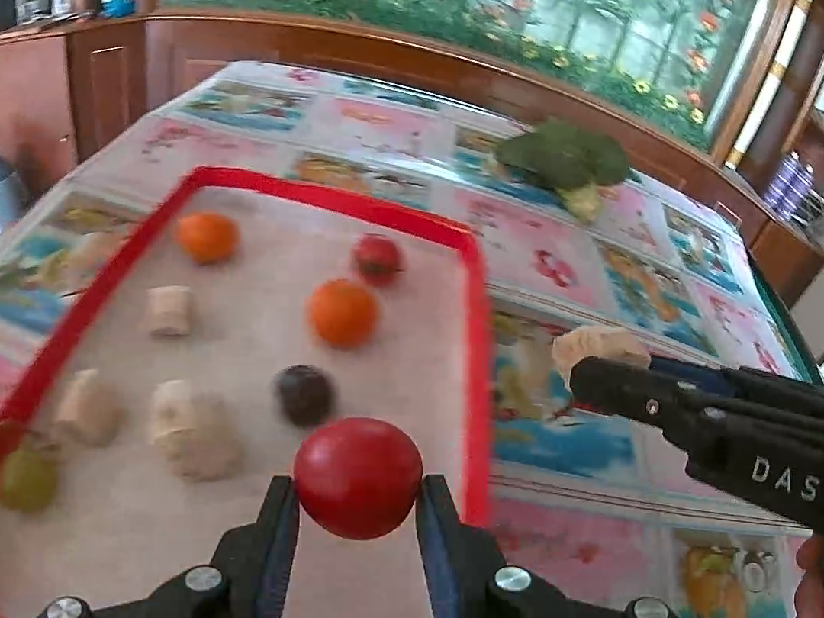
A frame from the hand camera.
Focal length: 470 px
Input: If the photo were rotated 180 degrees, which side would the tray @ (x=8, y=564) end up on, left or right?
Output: right
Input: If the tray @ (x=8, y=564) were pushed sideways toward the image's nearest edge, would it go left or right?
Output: left
